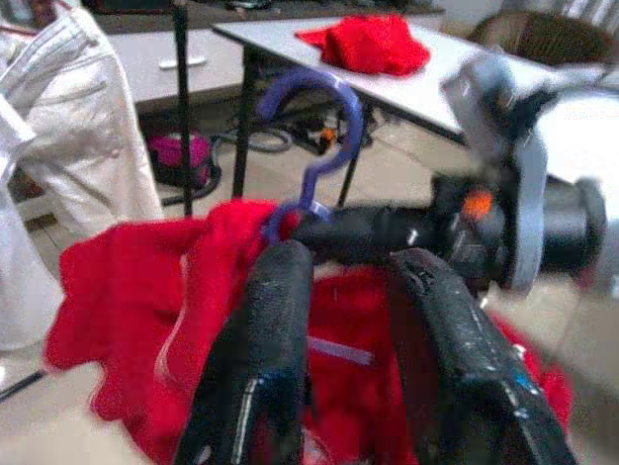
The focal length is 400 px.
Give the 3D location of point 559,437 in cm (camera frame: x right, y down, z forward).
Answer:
(3.5, 2.9, 5.6)

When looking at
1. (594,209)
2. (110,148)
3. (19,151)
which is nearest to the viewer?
(594,209)

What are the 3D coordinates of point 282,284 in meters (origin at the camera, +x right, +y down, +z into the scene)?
(-0.005, 0.010, 0.075)

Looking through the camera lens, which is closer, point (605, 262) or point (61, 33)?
point (605, 262)

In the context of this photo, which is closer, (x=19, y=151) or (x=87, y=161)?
(x=19, y=151)

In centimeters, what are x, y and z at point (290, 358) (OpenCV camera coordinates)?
(-0.3, 1.9, 6.1)

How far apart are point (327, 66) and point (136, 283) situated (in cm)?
61.8

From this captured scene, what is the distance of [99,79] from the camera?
0.648 meters

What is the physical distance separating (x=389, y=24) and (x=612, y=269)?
0.734m

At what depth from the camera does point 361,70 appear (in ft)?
2.504

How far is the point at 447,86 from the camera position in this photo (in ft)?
0.604

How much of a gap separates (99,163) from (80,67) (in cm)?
17.6

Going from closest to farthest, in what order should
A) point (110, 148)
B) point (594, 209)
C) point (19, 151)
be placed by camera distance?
1. point (594, 209)
2. point (19, 151)
3. point (110, 148)

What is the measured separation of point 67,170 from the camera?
0.732 metres

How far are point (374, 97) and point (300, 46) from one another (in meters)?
0.228

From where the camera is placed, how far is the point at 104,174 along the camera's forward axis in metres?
0.758

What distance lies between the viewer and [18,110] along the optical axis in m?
0.618

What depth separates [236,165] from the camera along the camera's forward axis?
1.013 meters

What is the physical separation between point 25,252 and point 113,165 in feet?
0.682

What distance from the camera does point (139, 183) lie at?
75.4 centimetres

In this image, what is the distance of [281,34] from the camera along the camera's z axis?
2.845 feet

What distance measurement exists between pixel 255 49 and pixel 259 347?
84.5cm
